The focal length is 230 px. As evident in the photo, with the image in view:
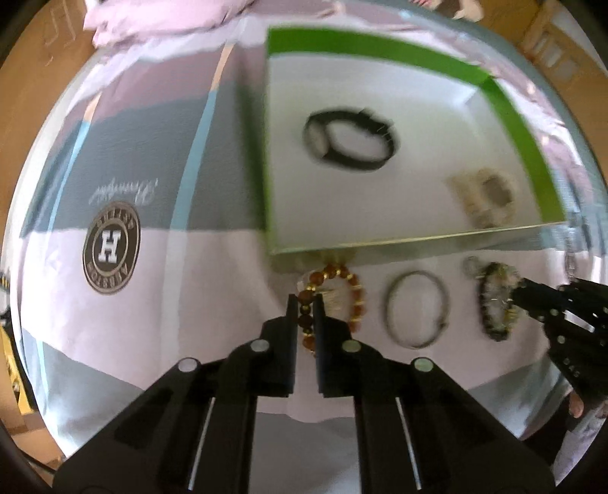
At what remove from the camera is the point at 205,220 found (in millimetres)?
167

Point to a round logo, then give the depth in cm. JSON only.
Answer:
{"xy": [111, 247], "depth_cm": 15.4}

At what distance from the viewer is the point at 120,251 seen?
15.5 cm

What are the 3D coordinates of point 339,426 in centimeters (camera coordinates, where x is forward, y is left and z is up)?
(13.2, -2.6, -13.6)

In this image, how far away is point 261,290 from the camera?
0.513ft

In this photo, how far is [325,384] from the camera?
6.8cm

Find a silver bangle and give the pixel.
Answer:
[418, 272]

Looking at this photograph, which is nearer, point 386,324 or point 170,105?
point 386,324

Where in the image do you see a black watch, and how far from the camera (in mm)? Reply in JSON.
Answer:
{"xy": [350, 140], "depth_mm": 194}

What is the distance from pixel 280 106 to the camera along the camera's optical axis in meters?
0.20

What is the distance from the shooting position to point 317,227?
0.561ft

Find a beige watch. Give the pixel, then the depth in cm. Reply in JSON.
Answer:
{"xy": [486, 198], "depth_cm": 17.3}

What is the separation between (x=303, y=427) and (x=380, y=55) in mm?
338

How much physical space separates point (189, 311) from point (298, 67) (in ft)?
0.80

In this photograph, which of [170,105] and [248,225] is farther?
[170,105]

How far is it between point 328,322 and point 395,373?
3.8 cm

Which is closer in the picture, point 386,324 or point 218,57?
point 386,324

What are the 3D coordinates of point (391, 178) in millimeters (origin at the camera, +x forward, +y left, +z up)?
(188, -76, 55)

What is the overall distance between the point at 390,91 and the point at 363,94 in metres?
0.04

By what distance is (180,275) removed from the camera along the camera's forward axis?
0.508 ft

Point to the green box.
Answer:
[380,45]

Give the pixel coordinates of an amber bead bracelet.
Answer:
(357, 292)

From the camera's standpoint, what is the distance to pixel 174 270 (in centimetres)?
15.5
